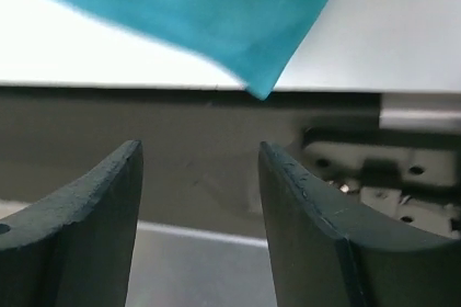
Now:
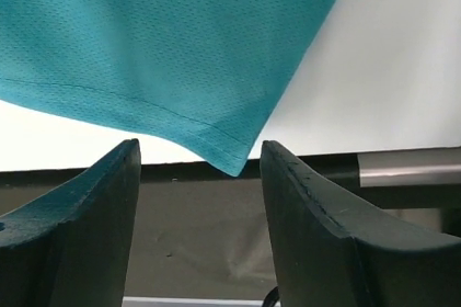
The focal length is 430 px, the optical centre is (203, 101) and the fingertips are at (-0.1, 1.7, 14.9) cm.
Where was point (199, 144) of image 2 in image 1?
[235, 66]
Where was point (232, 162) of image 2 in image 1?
[262, 86]
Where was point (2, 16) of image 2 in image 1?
out of view
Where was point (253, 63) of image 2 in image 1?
out of view
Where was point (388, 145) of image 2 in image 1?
[413, 83]
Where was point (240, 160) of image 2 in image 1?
[269, 85]
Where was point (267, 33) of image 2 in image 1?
out of view
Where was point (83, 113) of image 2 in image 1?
[137, 25]
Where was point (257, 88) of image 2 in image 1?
[294, 11]
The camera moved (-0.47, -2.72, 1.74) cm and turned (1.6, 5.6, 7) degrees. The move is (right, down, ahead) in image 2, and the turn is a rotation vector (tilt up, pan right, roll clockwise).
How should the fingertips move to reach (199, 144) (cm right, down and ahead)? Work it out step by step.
Match in image 1: (235, 66)
Lens distortion: small
Corrected for the turn = (235, 66) rotated by (-1.6, -5.6, -7) degrees = (189, 77)
Parallax in y = 77 - 144 = -67 px
Pixels from centre = 77 - 101 = -24 px
Depth = (focal length * move down - pixels from centre * move ahead) / parallax = (430 * (-2.72) - (-24) * 1.74) / (-67) = (-1169.6 - (-41.76)) / (-67) = -1127.84 / (-67) = 16.8 cm
Right of the camera = (x - centre x) * depth / focal length = (199 - 203) * 16.8 / 430 = -0.2 cm
Down from the camera = (y - centre y) * depth / focal length = (144 - 101) * 16.8 / 430 = 1.7 cm
Offset = (right, down, depth) - fingertips = (-0.2, 1.7, 16.8) - (-0.1, 1.7, 14.9) = (-0.1, 0.0, 1.9) cm
Would closing now pinch that exact spot? maybe
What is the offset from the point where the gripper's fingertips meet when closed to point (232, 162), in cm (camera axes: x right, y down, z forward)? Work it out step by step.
Match in image 1: (262, 86)
Lens distortion: small
Corrected for the turn = (262, 86) rotated by (-1.6, -5.6, -7) degrees = (218, 94)
Parallax in y = 94 - 162 = -68 px
Pixels from centre = 94 - 101 = -7 px
Depth = (focal length * move down - pixels from centre * move ahead) / parallax = (430 * (-2.72) - (-7) * 1.74) / (-68) = (-1169.6 - (-12.18)) / (-68) = -1157.42 / (-68) = 17.0 cm
Right of the camera = (x - centre x) * depth / focal length = (232 - 203) * 17.0 / 430 = 1.1 cm
Down from the camera = (y - centre y) * depth / focal length = (162 - 101) * 17.0 / 430 = 2.4 cm
Offset = (right, down, depth) - fingertips = (1.1, 2.4, 17.0) - (-0.1, 1.7, 14.9) = (1.2, 0.7, 2.1) cm
Would closing now pinch that exact spot? no
